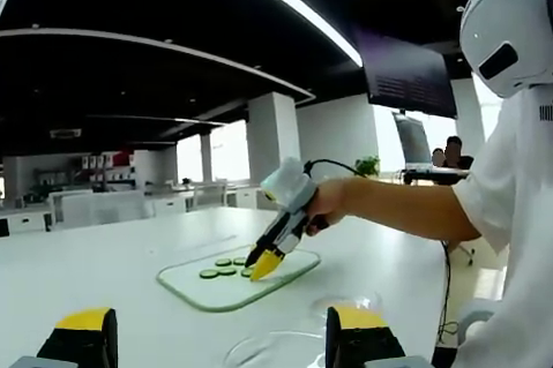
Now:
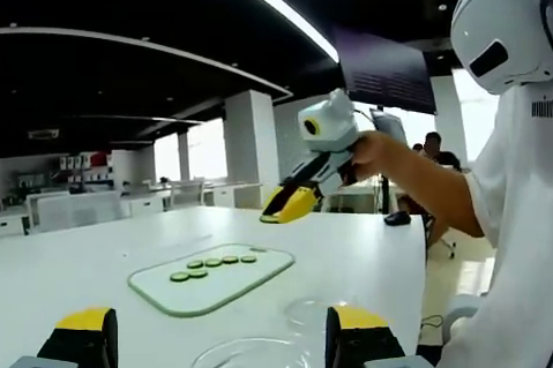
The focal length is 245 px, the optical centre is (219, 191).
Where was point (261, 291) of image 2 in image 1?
[288, 288]
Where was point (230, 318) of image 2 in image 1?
[259, 314]
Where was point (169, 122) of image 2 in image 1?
[191, 124]
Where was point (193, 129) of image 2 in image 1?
[216, 131]
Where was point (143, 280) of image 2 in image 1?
[172, 277]
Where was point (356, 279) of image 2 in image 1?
[378, 279]
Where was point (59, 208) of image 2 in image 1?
[82, 206]
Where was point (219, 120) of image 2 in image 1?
[242, 122]
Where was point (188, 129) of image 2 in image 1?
[211, 131]
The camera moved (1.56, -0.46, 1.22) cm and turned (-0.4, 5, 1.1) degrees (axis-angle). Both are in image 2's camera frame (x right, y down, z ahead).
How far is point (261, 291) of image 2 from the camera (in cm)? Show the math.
In image 1: (288, 288)
Lens distortion: too large to triangulate
Depth ~ 34.1 cm
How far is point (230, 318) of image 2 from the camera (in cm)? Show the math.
In image 1: (259, 314)
Lens distortion: too large to triangulate
Depth ~ 27.3 cm
